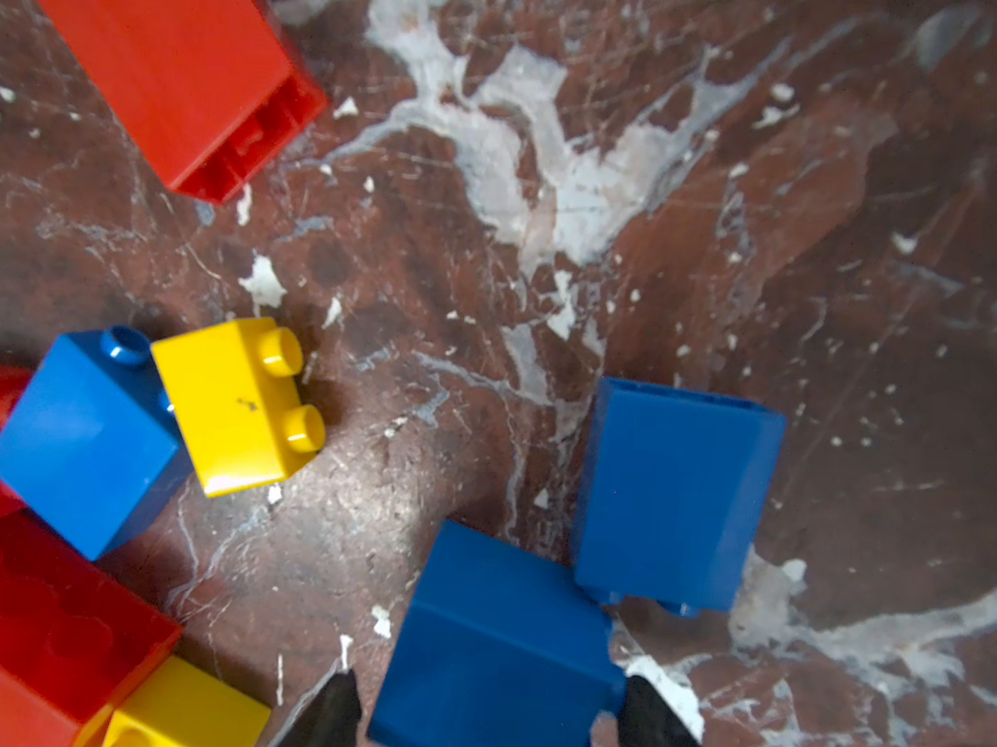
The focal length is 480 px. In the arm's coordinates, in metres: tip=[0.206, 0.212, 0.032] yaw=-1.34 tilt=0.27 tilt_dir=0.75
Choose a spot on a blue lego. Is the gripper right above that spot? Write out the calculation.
Blue lego: at (480, 619)
Spot straight below the gripper: (476, 696)
Error right in the picture: about 0.000 m
Error up in the picture: about 0.019 m
Picture right, in the arm's axes = (cos(yaw), sin(yaw)) = (cos(-1.34), sin(-1.34)) = (0.229, -0.973)
Picture up, in the arm's axes = (-sin(yaw), cos(yaw)) = (0.973, 0.229)
Move = error right * picture right + error up * picture up = 0.000 * (0.229, -0.973) + 0.019 * (0.973, 0.229) = (0.018, 0.004) m
New position = tip + move = (0.206, 0.212) + (0.018, 0.004) = (0.224, 0.216) m
Distance to move = sqrt(0.018^2 + 0.004^2) = 0.018 m
Lined up (within 0.02 m)? 0.018 < 0.02, so yes
